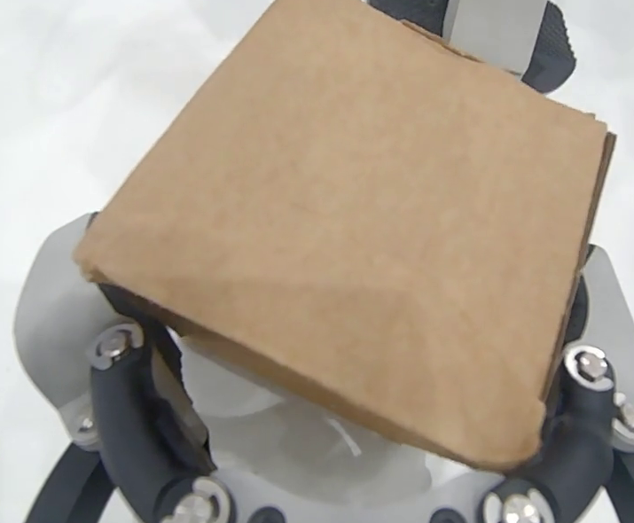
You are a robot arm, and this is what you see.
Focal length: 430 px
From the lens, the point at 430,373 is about 7.1 centimeters away.
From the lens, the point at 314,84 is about 8.6 centimeters away.
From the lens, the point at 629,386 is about 7.8 centimeters away.
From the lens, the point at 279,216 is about 7.7 centimeters away.
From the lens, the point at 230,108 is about 8.4 centimeters away.
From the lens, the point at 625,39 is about 23.2 centimeters away.
